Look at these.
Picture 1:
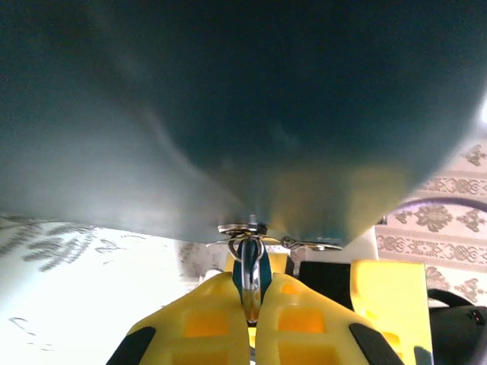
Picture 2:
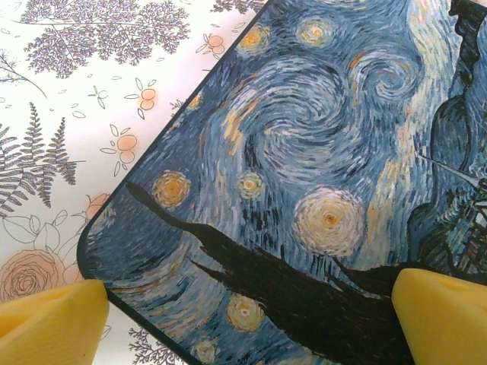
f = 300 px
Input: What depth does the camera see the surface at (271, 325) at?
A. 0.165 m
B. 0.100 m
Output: B.
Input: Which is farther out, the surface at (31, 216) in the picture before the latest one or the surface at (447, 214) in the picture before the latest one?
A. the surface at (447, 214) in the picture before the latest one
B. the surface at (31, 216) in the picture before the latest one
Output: A.
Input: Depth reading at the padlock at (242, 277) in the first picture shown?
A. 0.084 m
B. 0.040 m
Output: A.
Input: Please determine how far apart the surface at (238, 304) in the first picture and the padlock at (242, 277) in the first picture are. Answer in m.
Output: 0.012 m
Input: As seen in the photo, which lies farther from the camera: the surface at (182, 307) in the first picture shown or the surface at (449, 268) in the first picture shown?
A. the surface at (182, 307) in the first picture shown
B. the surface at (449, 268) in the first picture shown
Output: B.
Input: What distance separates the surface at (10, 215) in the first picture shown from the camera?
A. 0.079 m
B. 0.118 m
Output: A.
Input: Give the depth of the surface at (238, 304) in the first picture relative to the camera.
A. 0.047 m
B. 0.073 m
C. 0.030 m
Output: B.
